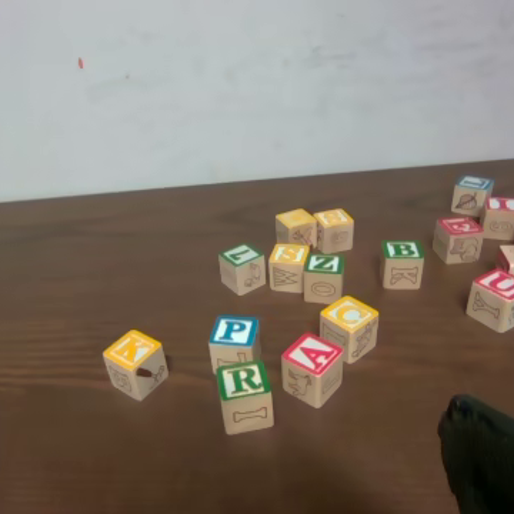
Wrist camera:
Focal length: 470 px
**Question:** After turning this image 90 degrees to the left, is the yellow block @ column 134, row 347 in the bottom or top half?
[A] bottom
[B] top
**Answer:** [A] bottom

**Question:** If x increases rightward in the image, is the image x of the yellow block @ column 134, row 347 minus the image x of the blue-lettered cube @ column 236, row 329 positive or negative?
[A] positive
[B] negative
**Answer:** [B] negative

